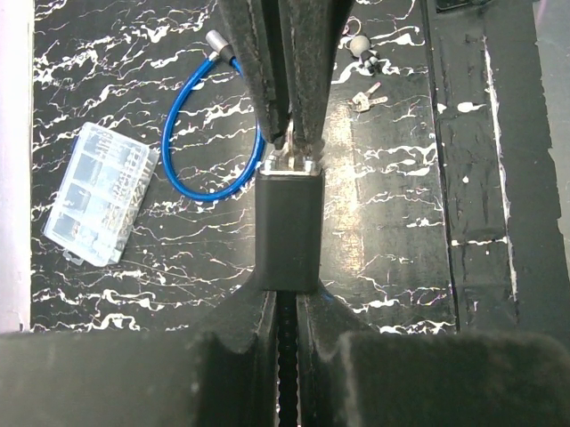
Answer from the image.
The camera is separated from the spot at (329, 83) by 3.7 inches.
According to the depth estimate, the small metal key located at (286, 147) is 4.0 inches from the camera.
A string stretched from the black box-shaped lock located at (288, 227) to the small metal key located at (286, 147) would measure 0.8 inches.
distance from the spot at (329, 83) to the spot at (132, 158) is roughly 21.8 inches
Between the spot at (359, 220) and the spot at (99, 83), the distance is 20.4 inches.
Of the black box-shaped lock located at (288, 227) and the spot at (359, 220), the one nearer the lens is the black box-shaped lock located at (288, 227).
